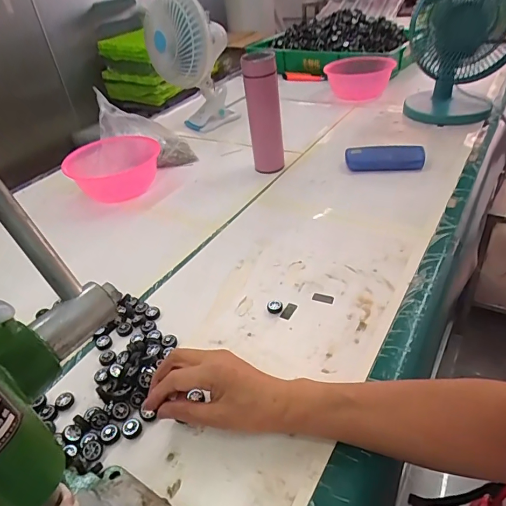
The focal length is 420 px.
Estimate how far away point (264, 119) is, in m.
0.793
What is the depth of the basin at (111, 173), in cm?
91.9
